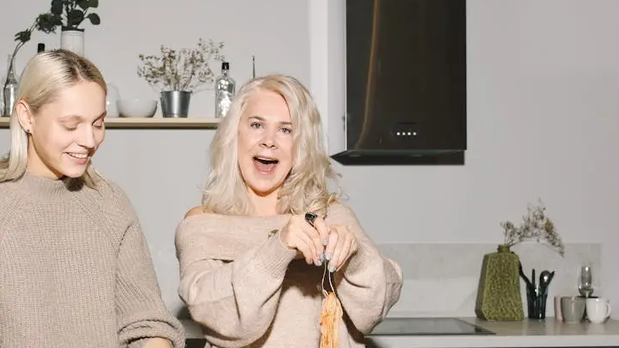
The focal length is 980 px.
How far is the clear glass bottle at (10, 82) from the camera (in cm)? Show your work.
Edge pixels: (13, 55), (5, 117)
Actual span ≈ 23.9 cm
Span in pixels = sqrt((13 - 5)^2 + (117 - 55)^2) = 63 px
Distance = focal length * actual span / span in pixels = 980 * 23.9 / 63 = 371.8 cm
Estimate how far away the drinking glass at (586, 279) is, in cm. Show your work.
Edge pixels: (585, 265), (586, 298)
Actual span ≈ 13.1 cm
Span in pixels = sqrt((586 - 585)^2 + (298 - 265)^2) = 33 px
Distance = focal length * actual span / span in pixels = 980 * 13.1 / 33 = 389.0 cm
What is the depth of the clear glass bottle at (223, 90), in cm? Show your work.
Edge pixels: (224, 61), (224, 117)
Actual span ≈ 21.8 cm
Span in pixels = 117 - 61 = 56 px
Distance = focal length * actual span / span in pixels = 980 * 21.8 / 56 = 381.5 cm
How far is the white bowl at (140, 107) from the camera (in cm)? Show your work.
Edge pixels: (117, 108), (157, 108)
Actual span ≈ 15.0 cm
Span in pixels = 157 - 117 = 40 px
Distance = focal length * actual span / span in pixels = 980 * 15.0 / 40 = 367.5 cm
